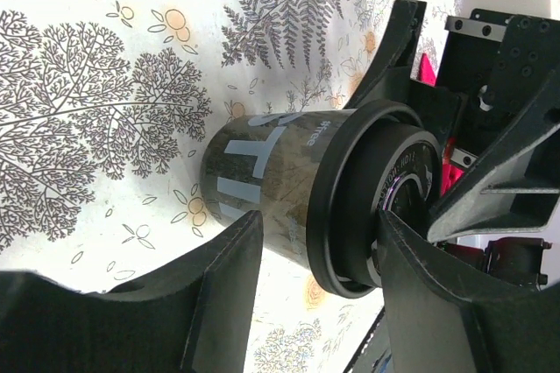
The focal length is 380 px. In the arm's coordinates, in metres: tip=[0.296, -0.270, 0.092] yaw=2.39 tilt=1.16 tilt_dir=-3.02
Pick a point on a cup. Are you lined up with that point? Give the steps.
Cup: pixel (276, 172)
Going straight down, the gripper lands at: (319, 214)
Offset right in the picture: about 0.002 m
Offset up in the picture: about 0.014 m
Picture right, in the arm's axes = (cos(yaw), sin(yaw)) = (cos(2.39), sin(2.39)) = (-0.731, 0.683)
Picture up, in the arm's axes = (-sin(yaw), cos(yaw)) = (-0.683, -0.731)
Move = offset right * picture right + offset up * picture up = 0.002 * (-0.731, 0.683) + 0.014 * (-0.683, -0.731) = (-0.011, -0.009) m
New position = tip + move = (0.296, -0.270) + (-0.011, -0.009) = (0.285, -0.279) m
Length of the move = sqrt((-0.011)^2 + (-0.009)^2) = 0.014 m
Lined up (within 0.02 m)? 0.014 < 0.02, so yes
